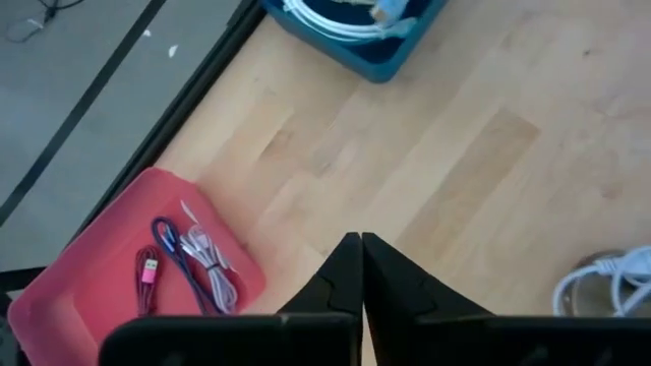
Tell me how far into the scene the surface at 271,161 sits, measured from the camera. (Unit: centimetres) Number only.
40
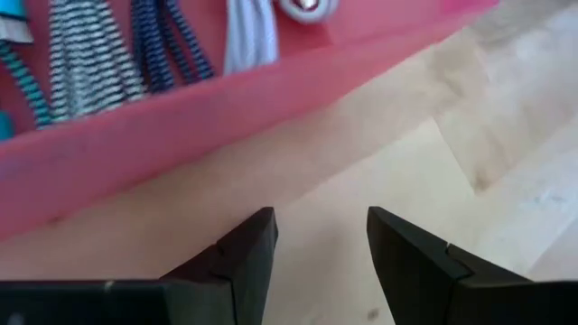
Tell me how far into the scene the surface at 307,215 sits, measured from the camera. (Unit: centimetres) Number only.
11
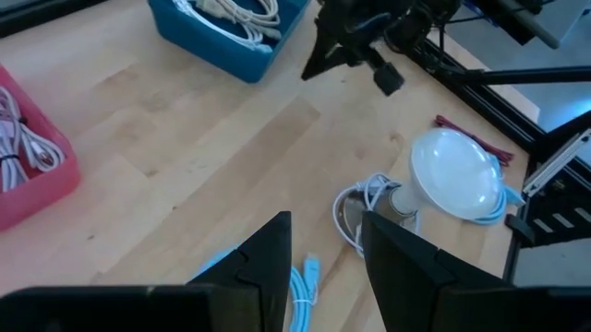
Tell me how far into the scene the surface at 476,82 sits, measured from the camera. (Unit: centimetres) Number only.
60
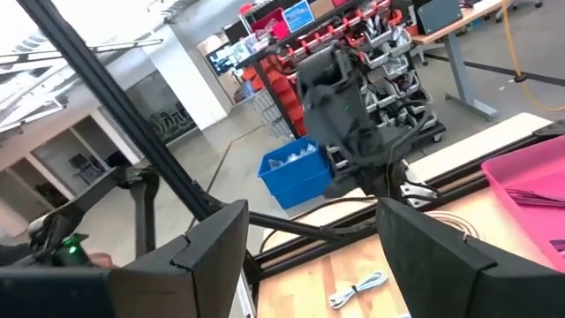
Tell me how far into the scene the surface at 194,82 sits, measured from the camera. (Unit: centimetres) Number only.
524
